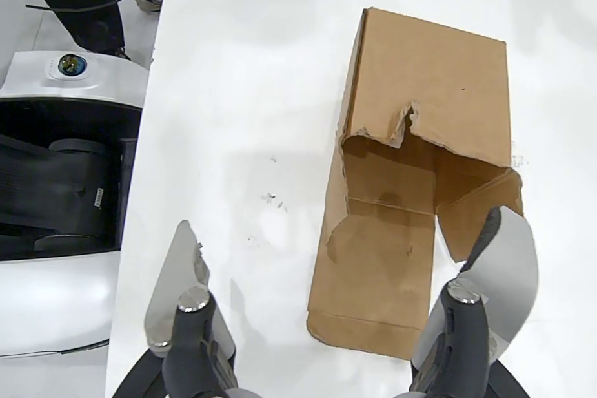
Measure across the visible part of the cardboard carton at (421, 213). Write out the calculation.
Actual span ≈ 19.6 cm
Edge pixels: (395, 356), (455, 30)
Span in the image = √((455 - 395)² + (356 - 30)²) = 331 px
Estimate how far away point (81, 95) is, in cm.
53.6
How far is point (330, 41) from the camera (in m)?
0.25
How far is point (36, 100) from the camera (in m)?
0.52
